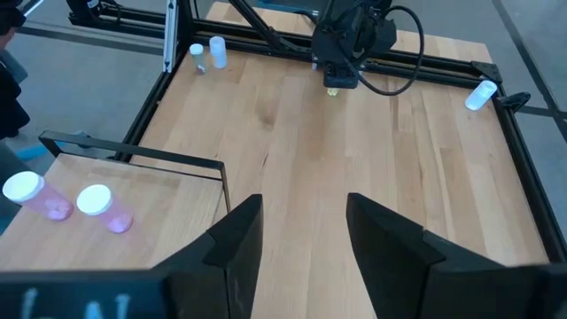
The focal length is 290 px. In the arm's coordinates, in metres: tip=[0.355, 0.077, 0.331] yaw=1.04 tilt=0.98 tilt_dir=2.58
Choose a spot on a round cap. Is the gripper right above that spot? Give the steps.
Round cap: pixel (24, 184)
Going straight down, the gripper lands at: (277, 315)
Error right in the picture ~ -0.231 m
Error up in the picture ~ 0.074 m
Picture right, in the arm's axes = (cos(yaw), sin(yaw)) = (cos(1.04), sin(1.04)) = (0.506, 0.862)
Picture up, in the arm's axes = (-sin(yaw), cos(yaw)) = (-0.862, 0.506)
Move = error right * picture right + error up * picture up = -0.231 * (0.506, 0.862) + 0.074 * (-0.862, 0.506) = (-0.181, -0.162) m
Target = tip + move = (0.355, 0.077) + (-0.181, -0.162) = (0.174, -0.085) m
Length of the move = sqrt((-0.181)**2 + (-0.162)**2) = 0.243 m
Lined up (within 0.02 m)? 0.243 >= 0.02, so no
